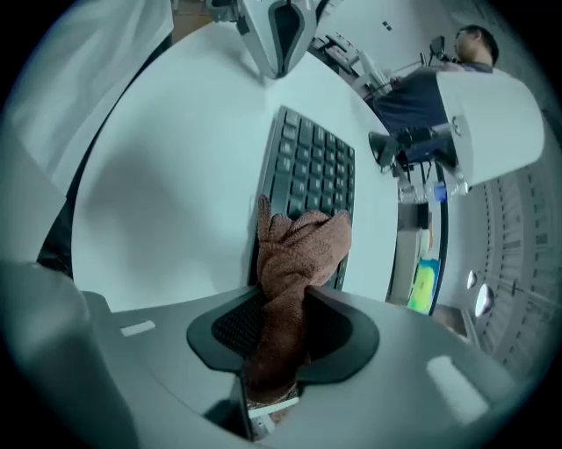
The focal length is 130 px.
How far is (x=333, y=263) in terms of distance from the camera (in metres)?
0.12

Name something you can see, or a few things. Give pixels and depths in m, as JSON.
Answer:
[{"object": "keyboard", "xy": [313, 167], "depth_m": 0.135}, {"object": "cloth", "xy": [298, 255], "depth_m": 0.108}]

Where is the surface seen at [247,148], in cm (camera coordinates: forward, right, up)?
(12.0, -3.5, 7.3)

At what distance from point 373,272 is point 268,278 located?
26.4cm

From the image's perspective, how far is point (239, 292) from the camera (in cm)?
9.0

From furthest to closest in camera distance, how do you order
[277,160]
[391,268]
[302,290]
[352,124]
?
[391,268]
[352,124]
[277,160]
[302,290]

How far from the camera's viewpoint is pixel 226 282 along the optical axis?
0.363ft

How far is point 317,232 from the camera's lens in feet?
0.38

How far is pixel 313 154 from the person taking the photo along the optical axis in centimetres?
13.5

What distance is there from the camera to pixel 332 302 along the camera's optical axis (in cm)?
7.2

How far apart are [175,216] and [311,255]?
0.12m

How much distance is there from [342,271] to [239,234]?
13.2 centimetres

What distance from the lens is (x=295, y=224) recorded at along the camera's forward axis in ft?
0.40

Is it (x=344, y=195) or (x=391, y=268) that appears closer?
(x=344, y=195)

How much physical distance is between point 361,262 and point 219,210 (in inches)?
9.59

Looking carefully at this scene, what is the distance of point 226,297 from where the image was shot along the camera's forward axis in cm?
7.8

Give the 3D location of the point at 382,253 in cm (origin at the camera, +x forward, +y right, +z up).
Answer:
(26.8, 23.8, -7.7)

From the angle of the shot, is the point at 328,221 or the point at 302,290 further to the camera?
the point at 328,221
